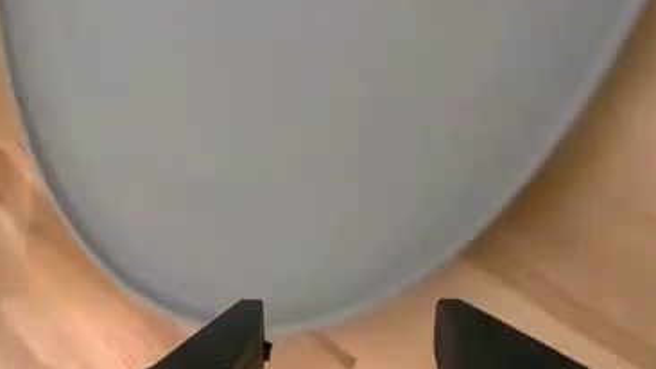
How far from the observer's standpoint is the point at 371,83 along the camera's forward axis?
158 mm

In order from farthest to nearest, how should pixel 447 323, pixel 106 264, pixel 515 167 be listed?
pixel 106 264
pixel 515 167
pixel 447 323

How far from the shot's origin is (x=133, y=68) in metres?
0.230

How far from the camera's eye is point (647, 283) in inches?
4.71

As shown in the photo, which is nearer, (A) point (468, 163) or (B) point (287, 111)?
(A) point (468, 163)

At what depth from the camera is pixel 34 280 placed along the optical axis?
315mm

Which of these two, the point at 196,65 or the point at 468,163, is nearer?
the point at 468,163

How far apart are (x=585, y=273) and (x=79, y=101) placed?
21.9cm

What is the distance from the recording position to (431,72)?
0.480ft

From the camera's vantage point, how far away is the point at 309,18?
17.1 centimetres

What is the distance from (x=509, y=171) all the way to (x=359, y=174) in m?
0.043

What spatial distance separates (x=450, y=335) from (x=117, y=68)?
19.2 centimetres

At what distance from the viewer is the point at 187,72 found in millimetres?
209

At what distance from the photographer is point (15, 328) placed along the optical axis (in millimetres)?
341

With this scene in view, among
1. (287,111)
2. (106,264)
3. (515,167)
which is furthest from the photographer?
(106,264)

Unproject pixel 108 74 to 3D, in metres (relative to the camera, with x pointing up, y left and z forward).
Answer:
(0.046, 0.092, 0.243)

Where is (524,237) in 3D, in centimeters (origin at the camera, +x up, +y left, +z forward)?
(-1.2, -4.5, 13.5)

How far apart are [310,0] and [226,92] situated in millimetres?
45

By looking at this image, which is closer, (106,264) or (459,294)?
(459,294)

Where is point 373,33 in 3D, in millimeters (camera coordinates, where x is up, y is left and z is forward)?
(40, -12, 157)

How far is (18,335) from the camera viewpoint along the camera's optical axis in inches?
13.30

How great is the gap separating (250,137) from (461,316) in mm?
112

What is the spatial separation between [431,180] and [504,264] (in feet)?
0.090
